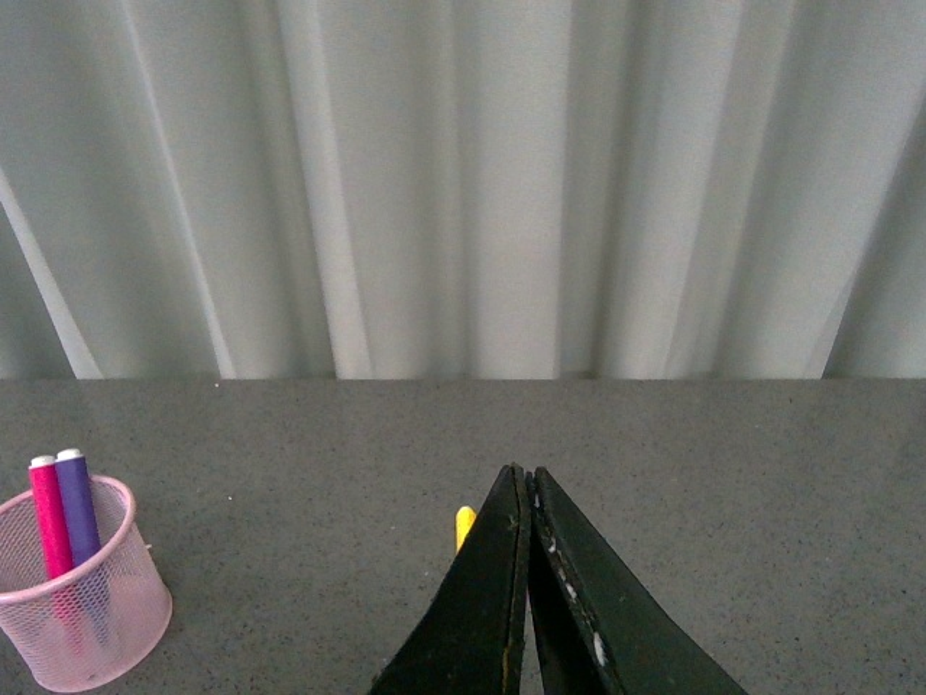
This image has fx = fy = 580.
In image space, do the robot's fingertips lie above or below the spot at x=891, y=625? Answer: Above.
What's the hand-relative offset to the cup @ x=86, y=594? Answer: 8.3 inches left / 7.7 inches down / 4.9 inches forward.
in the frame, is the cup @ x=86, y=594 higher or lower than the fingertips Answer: Lower.
